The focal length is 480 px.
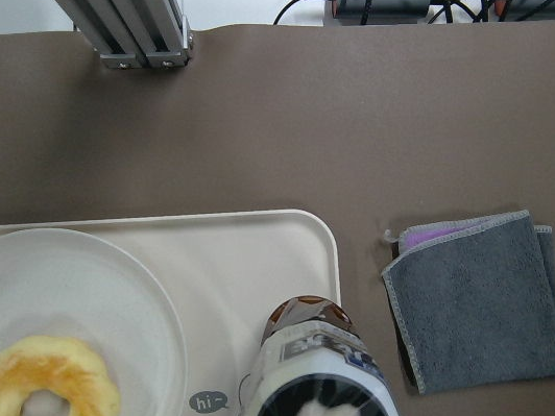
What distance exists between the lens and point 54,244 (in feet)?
1.16

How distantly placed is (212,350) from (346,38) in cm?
26.8

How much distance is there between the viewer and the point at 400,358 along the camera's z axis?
0.37 m

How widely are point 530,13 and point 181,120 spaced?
1.156ft

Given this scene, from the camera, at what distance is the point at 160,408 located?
1.168 ft

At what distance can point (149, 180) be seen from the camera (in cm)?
37.5

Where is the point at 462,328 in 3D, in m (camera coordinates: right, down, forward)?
(0.141, 0.092, 0.366)

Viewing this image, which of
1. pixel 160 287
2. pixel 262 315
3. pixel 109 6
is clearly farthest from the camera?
pixel 262 315

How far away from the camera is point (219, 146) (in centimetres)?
37.9

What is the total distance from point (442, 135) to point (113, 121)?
26.2 cm

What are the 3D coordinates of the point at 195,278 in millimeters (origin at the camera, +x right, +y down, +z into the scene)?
(-62, 54, 369)

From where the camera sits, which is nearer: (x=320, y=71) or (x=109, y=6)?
(x=109, y=6)

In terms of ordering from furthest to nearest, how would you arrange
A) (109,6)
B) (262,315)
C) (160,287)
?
(262,315) → (160,287) → (109,6)

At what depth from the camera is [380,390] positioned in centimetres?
19.3

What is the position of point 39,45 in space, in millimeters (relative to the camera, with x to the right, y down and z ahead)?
(-187, -128, 380)

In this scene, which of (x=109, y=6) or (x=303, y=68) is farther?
(x=303, y=68)

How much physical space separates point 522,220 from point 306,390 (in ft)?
0.86

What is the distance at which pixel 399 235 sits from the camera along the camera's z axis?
1.242 ft

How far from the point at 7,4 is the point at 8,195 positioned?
0.24 meters

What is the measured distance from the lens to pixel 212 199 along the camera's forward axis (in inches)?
14.79

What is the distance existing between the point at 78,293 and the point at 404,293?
245mm

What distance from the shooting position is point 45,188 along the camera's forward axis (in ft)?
1.22

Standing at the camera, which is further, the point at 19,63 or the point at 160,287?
the point at 19,63
